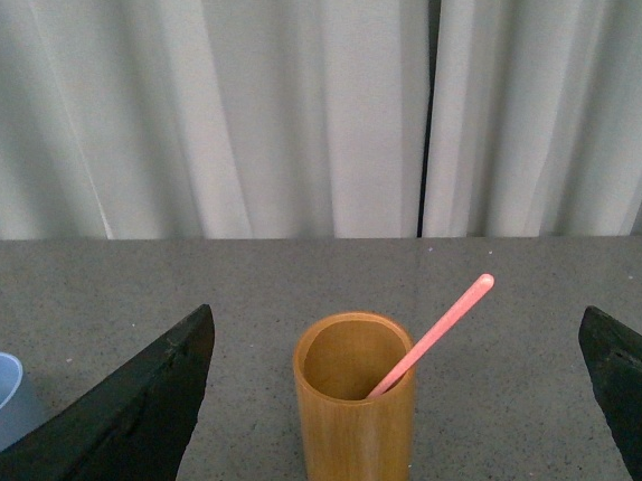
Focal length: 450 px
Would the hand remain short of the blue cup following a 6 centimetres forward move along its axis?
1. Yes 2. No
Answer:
1
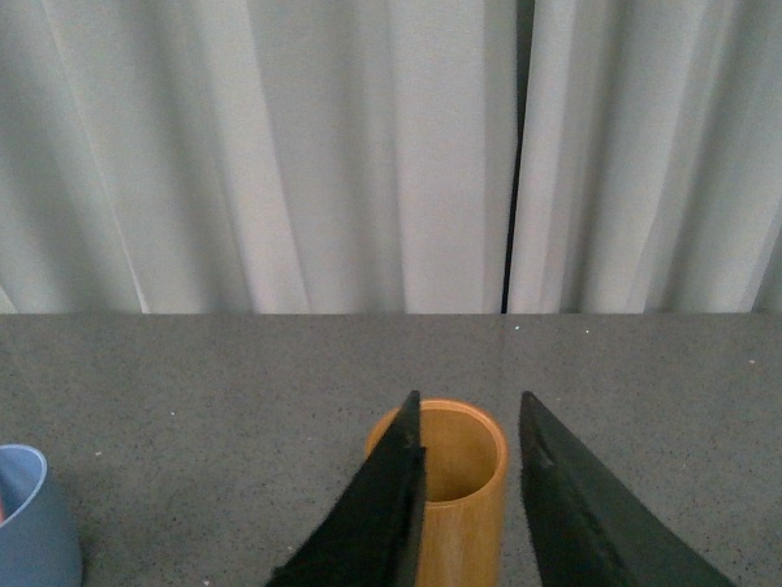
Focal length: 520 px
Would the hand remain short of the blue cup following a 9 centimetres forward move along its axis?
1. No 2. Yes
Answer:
2
